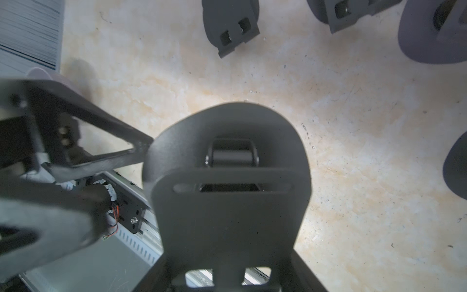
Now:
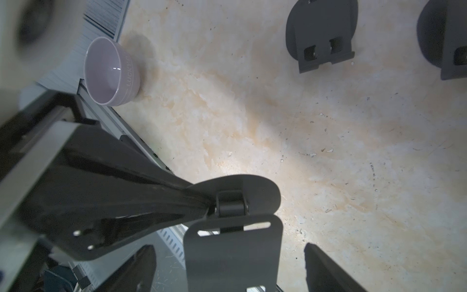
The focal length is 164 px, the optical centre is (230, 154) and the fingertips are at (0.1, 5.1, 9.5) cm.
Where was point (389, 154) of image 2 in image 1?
[314, 111]
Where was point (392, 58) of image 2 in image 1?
[294, 26]
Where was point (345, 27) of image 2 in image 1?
[247, 8]
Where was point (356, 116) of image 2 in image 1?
[280, 84]
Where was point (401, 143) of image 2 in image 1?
[321, 99]
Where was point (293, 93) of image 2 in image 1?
[223, 78]
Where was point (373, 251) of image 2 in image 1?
[326, 205]
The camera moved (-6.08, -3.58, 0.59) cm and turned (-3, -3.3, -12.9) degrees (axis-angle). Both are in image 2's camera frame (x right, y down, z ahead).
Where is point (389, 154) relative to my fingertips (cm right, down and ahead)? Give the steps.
Match in image 1: (314, 111)
Lens distortion: small
Corrected for the turn = (314, 111) rotated by (3, 3.3, 12.9) degrees = (336, 122)
Shift in x = 336 - 389 = -53 px
Pixels from centre = 336 - 230 = 106 px
Depth = (focal length × move right - pixels from centre × move ahead) / shift = (164 × (-6.08) - 106 × 0.59) / (-53) = (-997.12 - 62.54) / (-53) = -1059.66 / (-53) = 20.0 cm
Right of the camera = (x - centre x) × depth / focal length = (389 - 230) × 20.0 / 164 = 19.4 cm
Down from the camera = (y - centre y) × depth / focal length = (154 - 154) × 20.0 / 164 = 0.0 cm
Offset = (right, down, depth) - fingertips = (19.4, 0.0, 20.0) - (0.1, 5.1, 9.5) = (19.3, -5.1, 10.5) cm
Would closing now pinch that exact spot? no
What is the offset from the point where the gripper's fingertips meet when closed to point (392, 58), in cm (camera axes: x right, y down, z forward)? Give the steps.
Match in image 1: (294, 26)
Lens distortion: small
Corrected for the turn = (294, 26) rotated by (3, 3.3, 12.9) degrees = (338, 28)
Shift in x = 338 - 392 = -54 px
Pixels from centre = 338 - 230 = 108 px
Depth = (focal length × move right - pixels from centre × move ahead) / shift = (164 × (-6.08) - 108 × 0.59) / (-54) = (-997.12 - 63.72) / (-54) = -1060.84 / (-54) = 19.6 cm
Right of the camera ≈ 19.5 cm
Down from the camera ≈ -10.8 cm
Offset = (right, down, depth) - fingertips = (19.5, -10.8, 19.6) - (0.1, 5.1, 9.5) = (19.4, -15.9, 10.1) cm
Would closing now pinch that exact spot? no
